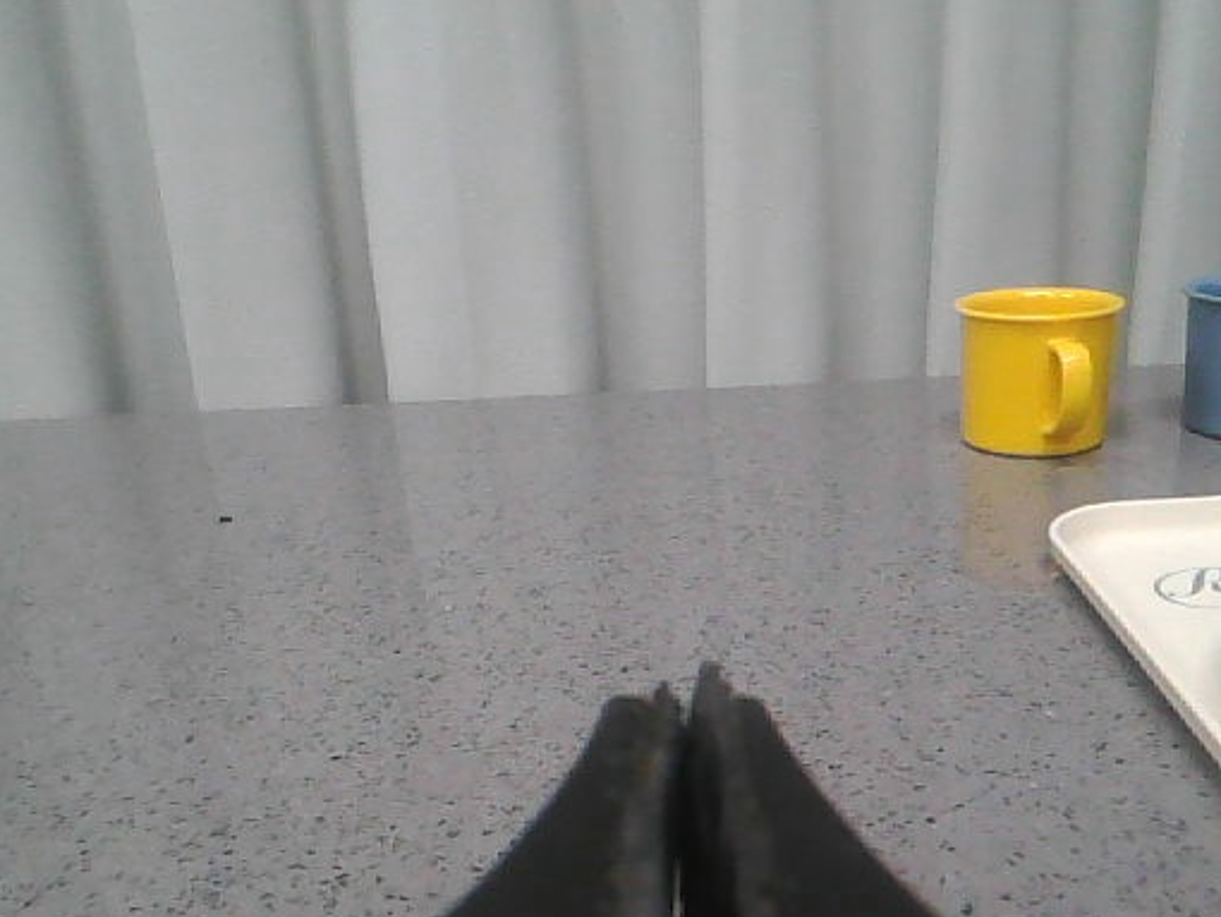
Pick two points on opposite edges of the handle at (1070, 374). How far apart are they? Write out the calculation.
Real span ≈ 4.4 cm
Edge pixels: (1065, 436), (1073, 340)
Apparent span = √((1073 − 1065)² + (436 − 340)²) = 96 px
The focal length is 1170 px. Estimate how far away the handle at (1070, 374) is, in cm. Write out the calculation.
Depth = focal length × real span / apparent span = 1170 × 4.4 / 96 = 53.6 cm
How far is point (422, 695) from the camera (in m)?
0.358
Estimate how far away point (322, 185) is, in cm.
69.7
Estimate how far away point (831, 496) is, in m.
0.513
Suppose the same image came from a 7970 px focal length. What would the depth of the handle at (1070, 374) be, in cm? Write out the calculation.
Depth = focal length × real span / apparent span = 7970 × 4.4 / 96 = 365.3 cm
